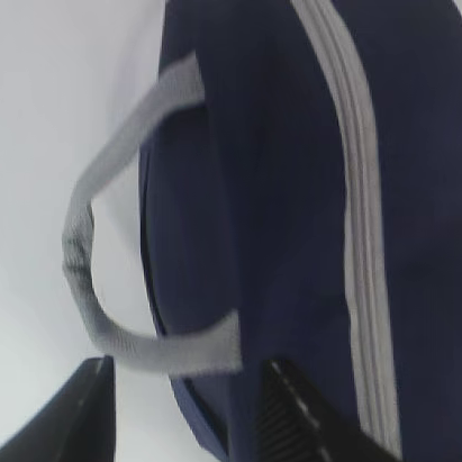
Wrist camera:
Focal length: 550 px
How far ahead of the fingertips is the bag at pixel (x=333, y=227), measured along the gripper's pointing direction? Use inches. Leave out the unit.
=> 3.0
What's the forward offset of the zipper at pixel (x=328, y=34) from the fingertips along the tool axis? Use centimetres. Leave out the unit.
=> 9.7
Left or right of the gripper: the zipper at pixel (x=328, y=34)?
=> right
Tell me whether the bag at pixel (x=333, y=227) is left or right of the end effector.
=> right
